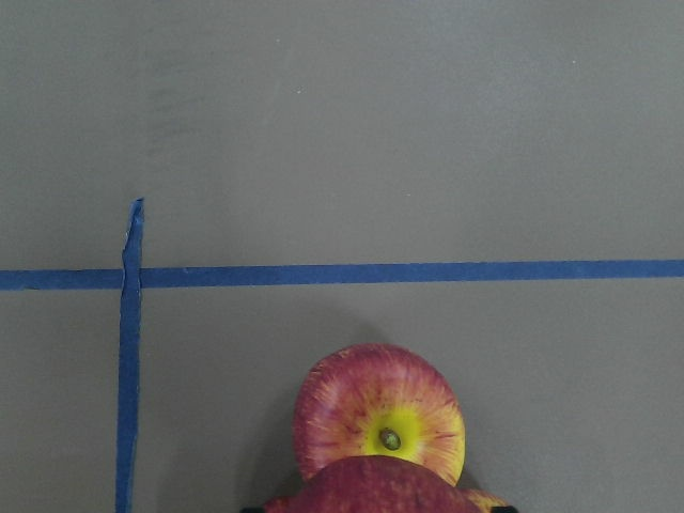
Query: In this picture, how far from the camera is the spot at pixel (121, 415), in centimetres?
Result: About 23.7cm.
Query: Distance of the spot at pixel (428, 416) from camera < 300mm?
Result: yes
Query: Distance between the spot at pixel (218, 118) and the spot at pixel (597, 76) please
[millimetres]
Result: 211mm or so.
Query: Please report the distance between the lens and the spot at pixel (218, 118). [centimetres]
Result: Close to 25.7cm.
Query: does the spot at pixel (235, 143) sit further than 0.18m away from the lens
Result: yes
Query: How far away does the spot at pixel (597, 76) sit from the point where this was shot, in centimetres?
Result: About 27.8cm from the camera.
